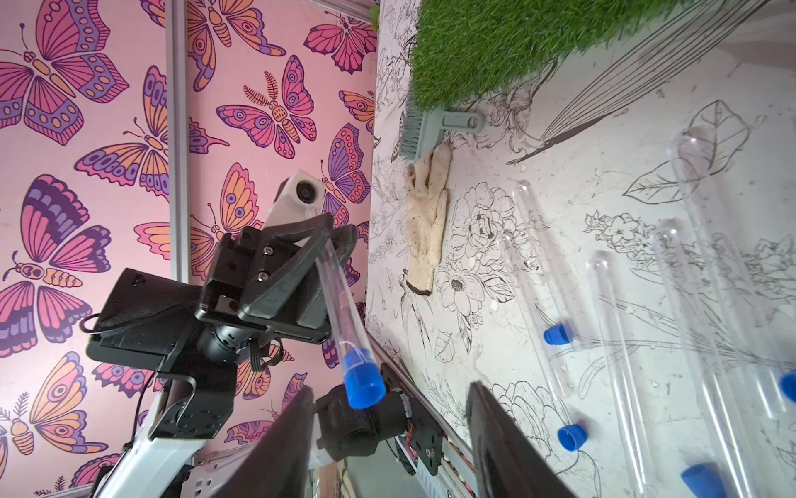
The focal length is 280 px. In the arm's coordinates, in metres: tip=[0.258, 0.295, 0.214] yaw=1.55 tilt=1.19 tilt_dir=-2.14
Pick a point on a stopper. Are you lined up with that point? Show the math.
Stopper: at (361, 387)
Spot straight below the gripper: (678, 335)
Error right in the image ≈ -0.023 m
Error up in the image ≈ -0.003 m
Image right, in the arm's axes = (cos(yaw), sin(yaw)) = (cos(1.55), sin(1.55)) = (0.021, 1.000)
Image up, in the arm's axes = (-sin(yaw), cos(yaw)) = (-1.000, 0.021)
Move = error right × image right + error up × image up = -0.023 × (0.021, 1.000) + (-0.003) × (-1.000, 0.021) = (0.003, -0.023) m
Target = tip + move = (0.258, 0.295) + (0.003, -0.023) = (0.261, 0.272) m
Length of the move = √(0.003² + (-0.023)²) = 0.023 m
Lined up (within 0.02 m)? 0.023 ≥ 0.02, so no
